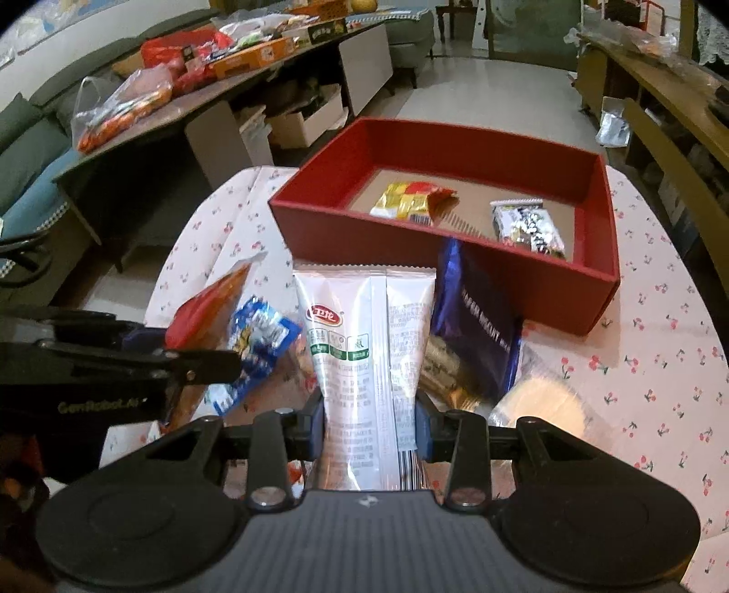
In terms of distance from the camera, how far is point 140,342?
0.561ft

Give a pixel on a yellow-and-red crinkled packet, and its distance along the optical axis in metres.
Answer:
(410, 200), 0.310 metres

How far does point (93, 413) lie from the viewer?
0.081 meters

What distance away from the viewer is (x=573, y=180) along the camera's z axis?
0.965ft

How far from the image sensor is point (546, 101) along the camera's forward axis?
1193 mm

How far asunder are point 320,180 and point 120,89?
62.6 centimetres

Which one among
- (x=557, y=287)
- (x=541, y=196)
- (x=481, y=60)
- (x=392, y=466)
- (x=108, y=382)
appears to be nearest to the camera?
(x=108, y=382)

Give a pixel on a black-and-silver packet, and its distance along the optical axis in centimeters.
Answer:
(529, 223), 28.0 centimeters

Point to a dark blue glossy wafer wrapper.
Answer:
(473,328)

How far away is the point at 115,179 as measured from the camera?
526 mm

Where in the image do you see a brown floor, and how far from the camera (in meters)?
[504, 95], 1.253 meters

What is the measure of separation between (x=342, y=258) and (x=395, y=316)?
0.162m

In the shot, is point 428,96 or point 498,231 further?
point 428,96

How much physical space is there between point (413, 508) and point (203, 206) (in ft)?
1.464

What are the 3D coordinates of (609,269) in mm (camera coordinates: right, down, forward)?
(167, -33, 189)

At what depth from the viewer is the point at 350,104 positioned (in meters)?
0.931

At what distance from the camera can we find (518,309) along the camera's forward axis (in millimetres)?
243

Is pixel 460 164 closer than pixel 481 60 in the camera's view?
Yes

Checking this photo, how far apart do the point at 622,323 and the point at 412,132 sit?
29.7 centimetres

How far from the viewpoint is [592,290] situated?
0.190 m

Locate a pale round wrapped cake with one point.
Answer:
[542,402]

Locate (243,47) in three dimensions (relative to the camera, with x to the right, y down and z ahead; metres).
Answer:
(-0.355, -0.772, 0.692)
